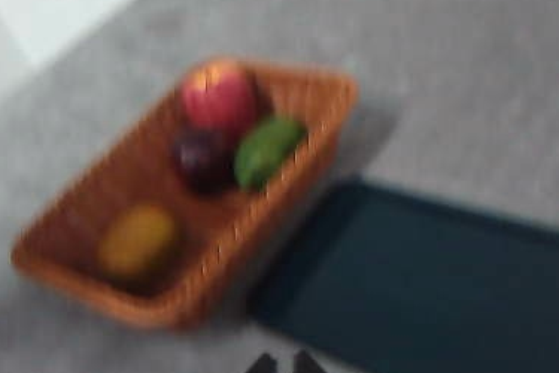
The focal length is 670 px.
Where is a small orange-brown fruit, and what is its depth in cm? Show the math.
Pixel: (139, 240)
Opposite edges: (109, 278), (169, 212)
Size in pixels = √((169 − 109)² + (278 − 212)²) = 89 px
Actual size ≈ 7.0 cm
Depth = focal length × actual size / size in pixels = 670 × 7.0 / 89 = 52.7 cm
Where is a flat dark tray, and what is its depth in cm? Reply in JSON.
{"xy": [470, 314], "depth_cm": 46.0}
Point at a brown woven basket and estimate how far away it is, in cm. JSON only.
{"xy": [190, 285], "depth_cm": 47.1}
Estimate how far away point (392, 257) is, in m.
0.51
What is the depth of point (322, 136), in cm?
54.6
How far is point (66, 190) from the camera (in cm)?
58.1
